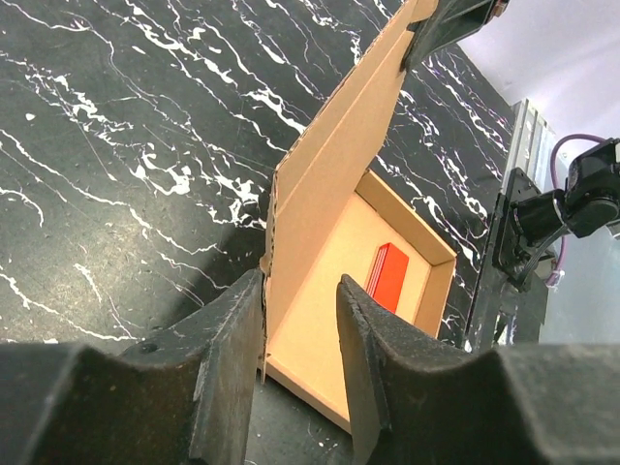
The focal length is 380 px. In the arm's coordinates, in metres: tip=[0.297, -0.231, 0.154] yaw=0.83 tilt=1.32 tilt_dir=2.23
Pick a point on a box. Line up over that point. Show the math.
Box: at (350, 227)
Spot straight below the gripper: (190, 329)
Offset right in the picture ≈ 0.137 m
Offset up in the picture ≈ 0.106 m
Picture right, in the arm's axes = (cos(yaw), sin(yaw)) = (cos(0.83), sin(0.83)) = (0.675, 0.738)
Picture up, in the arm's axes = (-sin(yaw), cos(yaw)) = (-0.738, 0.675)
Move = offset right × picture right + offset up × picture up = 0.137 × (0.675, 0.738) + 0.106 × (-0.738, 0.675) = (0.014, 0.173) m
Goal = tip + move = (0.297, -0.231) + (0.014, 0.173) = (0.311, -0.058) m
Distance to move = √(0.014² + 0.173²) = 0.174 m
Lined up to begin with (within 0.02 m)? 0.174 ≥ 0.02, so no
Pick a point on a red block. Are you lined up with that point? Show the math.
Red block: at (384, 288)
Spot straight below the gripper: (190, 329)
Offset right in the picture ≈ 0.166 m
Offset up in the picture ≈ 0.050 m
Picture right, in the arm's axes = (cos(yaw), sin(yaw)) = (cos(0.83), sin(0.83)) = (0.675, 0.738)
Picture up, in the arm's axes = (-sin(yaw), cos(yaw)) = (-0.738, 0.675)
Move = offset right × picture right + offset up × picture up = 0.166 × (0.675, 0.738) + 0.050 × (-0.738, 0.675) = (0.075, 0.156) m
Goal = tip + move = (0.297, -0.231) + (0.075, 0.156) = (0.372, -0.075) m
Distance to move = √(0.075² + 0.156²) = 0.173 m
Lined up (within 0.02 m)? 0.173 ≥ 0.02, so no
